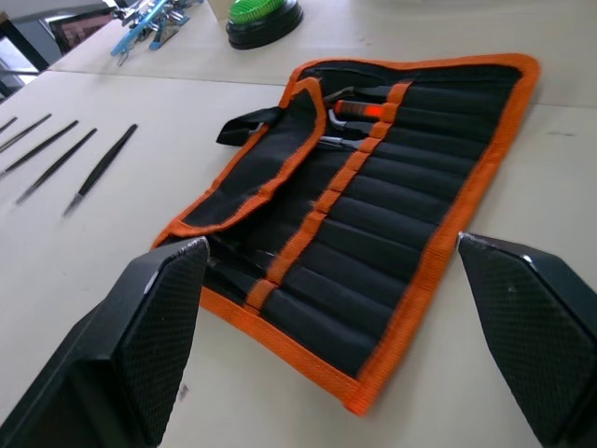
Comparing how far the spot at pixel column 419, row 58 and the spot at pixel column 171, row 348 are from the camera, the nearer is the spot at pixel column 171, row 348.
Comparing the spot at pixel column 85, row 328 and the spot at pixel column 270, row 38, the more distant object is the spot at pixel column 270, row 38.
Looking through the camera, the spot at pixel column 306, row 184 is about 20.8 centimetres away.
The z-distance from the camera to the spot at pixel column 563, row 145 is 16.6 centimetres.
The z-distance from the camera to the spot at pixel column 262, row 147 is 24.0 centimetres.
